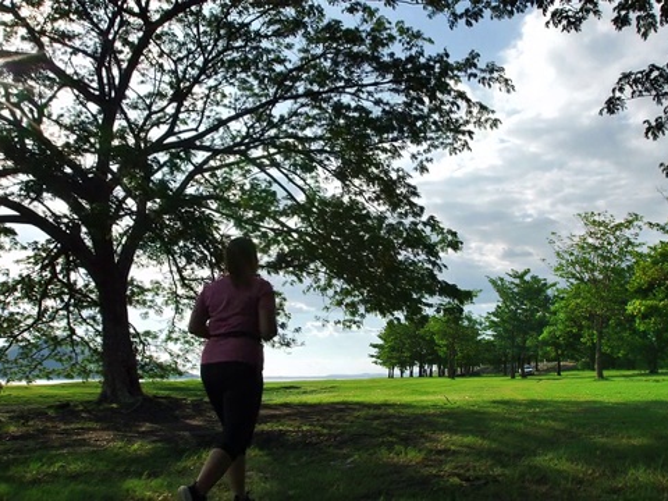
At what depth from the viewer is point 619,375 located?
47657 millimetres

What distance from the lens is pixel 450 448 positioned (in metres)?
6.74

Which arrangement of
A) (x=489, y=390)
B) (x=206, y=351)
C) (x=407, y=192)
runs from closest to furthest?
(x=206, y=351) < (x=407, y=192) < (x=489, y=390)

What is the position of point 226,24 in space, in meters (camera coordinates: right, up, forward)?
(-2.78, 5.85, 14.80)

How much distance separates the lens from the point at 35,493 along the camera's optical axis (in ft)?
17.2

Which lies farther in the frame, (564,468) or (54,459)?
(54,459)

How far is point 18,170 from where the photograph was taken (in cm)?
1302

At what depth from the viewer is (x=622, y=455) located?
6006 millimetres

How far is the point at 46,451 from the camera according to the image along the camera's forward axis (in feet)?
25.1

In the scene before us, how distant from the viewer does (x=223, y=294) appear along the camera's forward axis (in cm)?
452

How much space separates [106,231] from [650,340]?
53.5 metres

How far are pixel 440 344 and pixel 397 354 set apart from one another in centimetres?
1420

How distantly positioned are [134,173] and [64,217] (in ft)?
11.8

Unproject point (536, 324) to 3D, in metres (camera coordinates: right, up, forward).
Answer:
(22.85, -8.39, 63.26)

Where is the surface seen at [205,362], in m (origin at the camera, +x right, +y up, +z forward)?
(-0.96, -0.84, 4.29)

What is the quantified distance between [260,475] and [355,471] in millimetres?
958

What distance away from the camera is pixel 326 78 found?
1320 centimetres

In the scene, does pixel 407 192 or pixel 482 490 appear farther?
pixel 407 192

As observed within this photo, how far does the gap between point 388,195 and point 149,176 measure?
5.27m

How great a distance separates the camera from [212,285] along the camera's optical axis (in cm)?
462

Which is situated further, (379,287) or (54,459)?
(379,287)

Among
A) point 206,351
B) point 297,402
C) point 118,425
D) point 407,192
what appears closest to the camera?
point 206,351

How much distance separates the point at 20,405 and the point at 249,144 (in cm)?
1174
